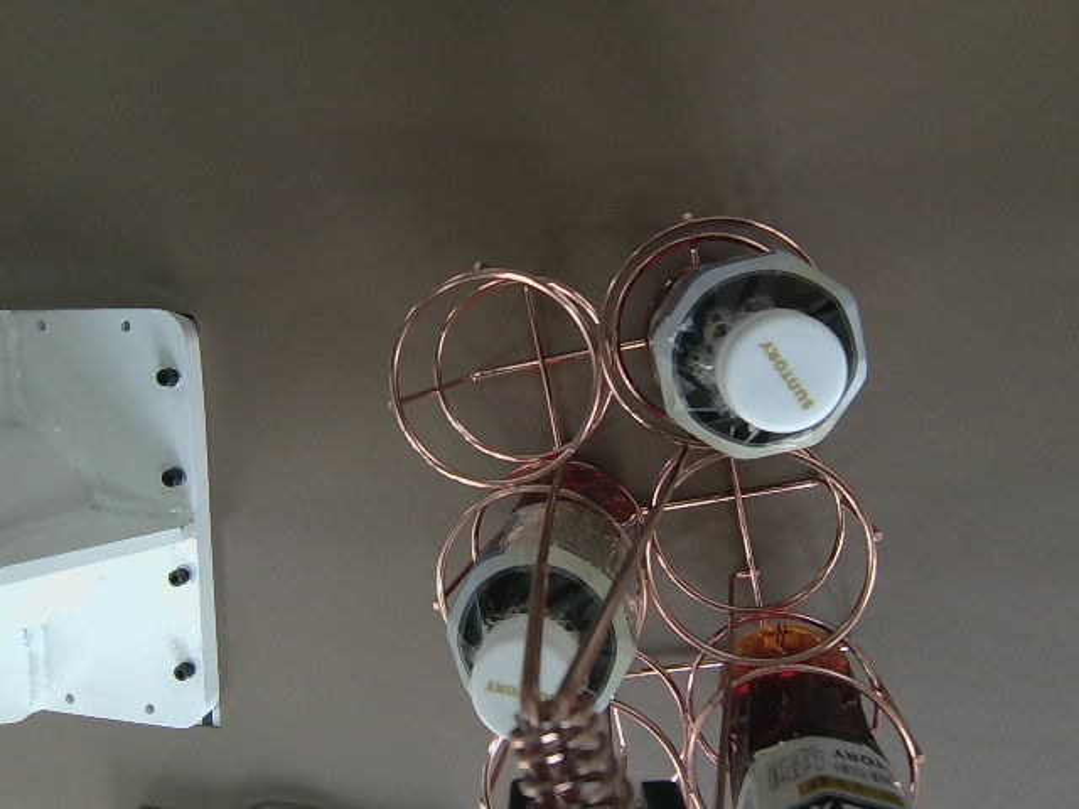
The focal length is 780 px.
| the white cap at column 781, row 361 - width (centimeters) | 3.4 |
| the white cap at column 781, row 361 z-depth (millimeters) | 208 |
